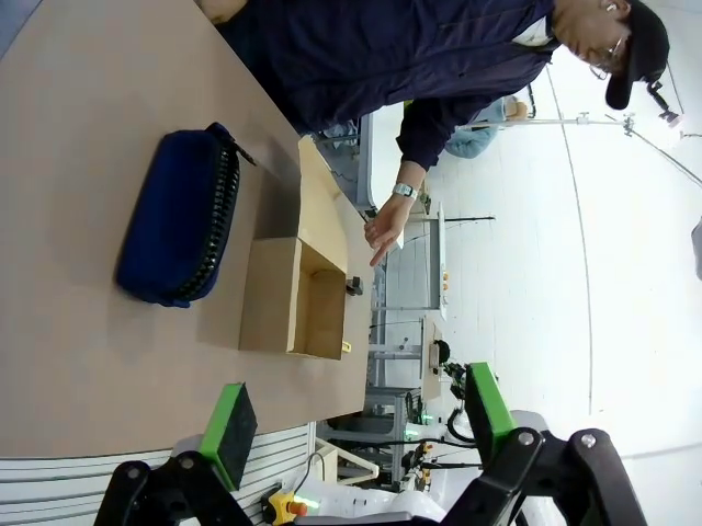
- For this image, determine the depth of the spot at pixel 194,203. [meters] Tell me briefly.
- That's 0.40 m.
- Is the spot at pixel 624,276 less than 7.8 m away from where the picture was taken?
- yes
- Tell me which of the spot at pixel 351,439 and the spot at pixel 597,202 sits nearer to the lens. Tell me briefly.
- the spot at pixel 351,439
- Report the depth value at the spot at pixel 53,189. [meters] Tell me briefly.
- The depth is 0.29 m.
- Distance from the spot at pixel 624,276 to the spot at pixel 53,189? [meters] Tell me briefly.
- Somewhere around 4.62 m.
